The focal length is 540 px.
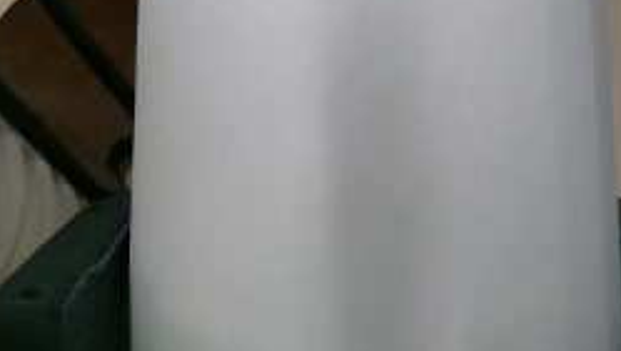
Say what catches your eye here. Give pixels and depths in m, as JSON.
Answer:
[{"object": "cup", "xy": [375, 185], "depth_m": 0.058}]

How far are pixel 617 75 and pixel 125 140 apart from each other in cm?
17.8

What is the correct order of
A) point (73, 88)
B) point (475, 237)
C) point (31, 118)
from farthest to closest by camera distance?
point (73, 88)
point (31, 118)
point (475, 237)

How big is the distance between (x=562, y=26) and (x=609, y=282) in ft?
0.103

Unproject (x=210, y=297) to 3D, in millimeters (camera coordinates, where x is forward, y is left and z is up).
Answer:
(61, 11, -14)

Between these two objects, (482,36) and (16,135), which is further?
(16,135)

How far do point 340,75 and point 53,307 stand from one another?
4.1cm

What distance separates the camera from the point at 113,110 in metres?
0.203

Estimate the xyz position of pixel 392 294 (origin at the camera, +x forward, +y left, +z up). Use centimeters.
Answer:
(5.7, -0.9, -1.3)

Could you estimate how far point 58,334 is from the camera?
0.060 meters

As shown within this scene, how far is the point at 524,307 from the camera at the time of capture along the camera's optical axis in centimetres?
5.9

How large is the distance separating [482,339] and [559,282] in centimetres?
1.2

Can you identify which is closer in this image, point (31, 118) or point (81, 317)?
point (81, 317)

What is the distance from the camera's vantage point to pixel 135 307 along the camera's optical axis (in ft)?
0.233

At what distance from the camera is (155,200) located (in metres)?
0.068

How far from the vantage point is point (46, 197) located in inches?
5.87

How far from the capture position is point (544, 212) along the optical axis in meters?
0.061

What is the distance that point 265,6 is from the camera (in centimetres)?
6.0
